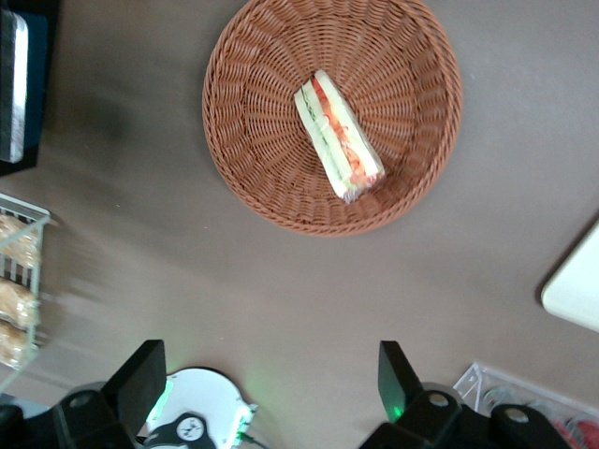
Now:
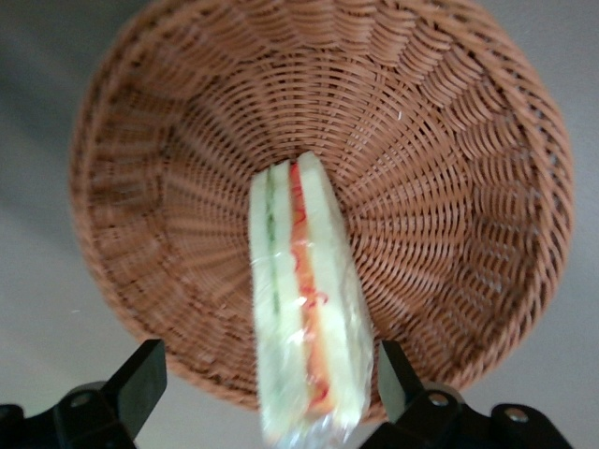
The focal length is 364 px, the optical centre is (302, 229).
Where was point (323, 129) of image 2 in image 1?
[323, 57]
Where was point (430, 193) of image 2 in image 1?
[388, 73]
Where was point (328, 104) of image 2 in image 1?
[321, 43]
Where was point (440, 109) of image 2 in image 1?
[379, 28]
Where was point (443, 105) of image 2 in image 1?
[378, 24]
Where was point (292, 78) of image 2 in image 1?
[300, 37]
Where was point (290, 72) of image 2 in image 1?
[298, 34]
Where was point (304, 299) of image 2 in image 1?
[337, 132]
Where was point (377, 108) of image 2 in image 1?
[347, 38]
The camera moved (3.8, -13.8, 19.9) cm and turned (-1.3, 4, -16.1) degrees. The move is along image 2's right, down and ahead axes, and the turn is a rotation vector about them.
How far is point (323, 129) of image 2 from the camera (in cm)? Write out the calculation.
Match in image 1: (323, 57)
Lens distortion: small
Corrected for the turn = (323, 57) rotated by (1.3, -4, 16.1) degrees = (346, 57)
Disparity in y = 57 - 129 = -72 px
Pixels from centre = 57 - 229 = -172 px
Depth = (focal length * move down - pixels from centre * move ahead) / disparity = (364 * (-13.8) - (-172) * 19.9) / (-72) = (-5023.2 - (-3422.8)) / (-72) = -1600.4 / (-72) = 22.2 cm
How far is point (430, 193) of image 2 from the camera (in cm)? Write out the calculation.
Match in image 1: (388, 73)
Lens distortion: small
Corrected for the turn = (388, 73) rotated by (1.3, -4, 16.1) degrees = (403, 92)
Disparity in y = 92 - 193 = -101 px
Pixels from centre = 92 - 229 = -137 px
Depth = (focal length * move down - pixels from centre * move ahead) / disparity = (364 * (-13.8) - (-137) * 19.9) / (-101) = (-5023.2 - (-2726.3)) / (-101) = -2296.9 / (-101) = 22.7 cm
